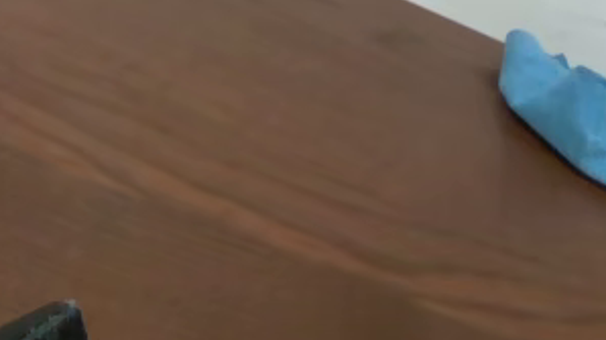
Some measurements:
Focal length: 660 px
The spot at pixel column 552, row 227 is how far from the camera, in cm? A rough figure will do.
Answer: 41
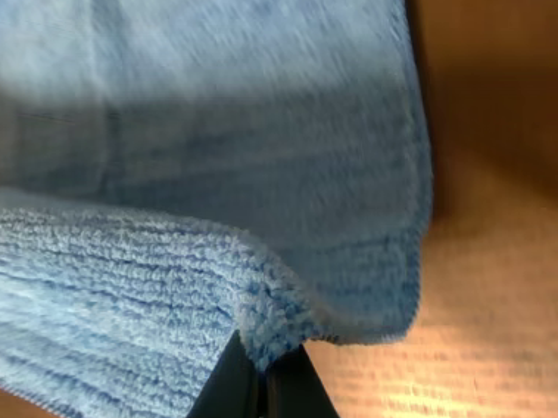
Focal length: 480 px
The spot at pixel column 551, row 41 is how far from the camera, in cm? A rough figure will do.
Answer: 13
